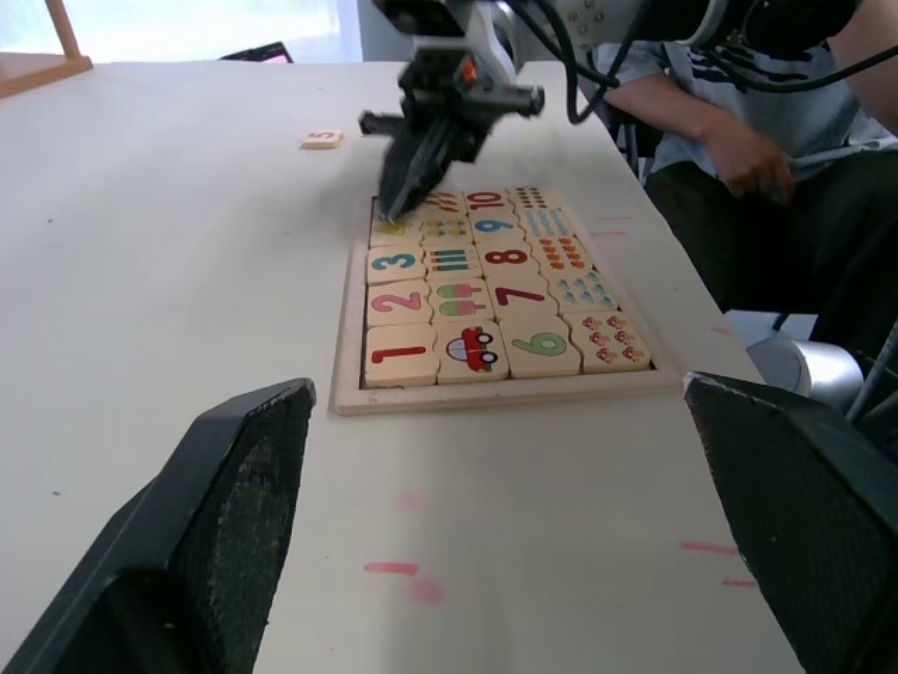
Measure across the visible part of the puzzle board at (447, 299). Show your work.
Actual span ≈ 13.2 cm
Edge pixels: (342, 307), (623, 288)
Span in pixels = √((623 − 342)² + (307 − 288)²) = 282 px
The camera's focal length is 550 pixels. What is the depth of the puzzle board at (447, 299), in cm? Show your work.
Distance = focal length × actual span ÷ span in pixels = 550 × 13.2 ÷ 282 = 25.7 cm
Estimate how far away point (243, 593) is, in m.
0.07
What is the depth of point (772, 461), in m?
0.08
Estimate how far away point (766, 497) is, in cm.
7.7
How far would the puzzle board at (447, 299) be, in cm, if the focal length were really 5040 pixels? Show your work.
Distance = focal length × actual span ÷ span in pixels = 5040 × 13.2 ÷ 282 = 235.9 cm
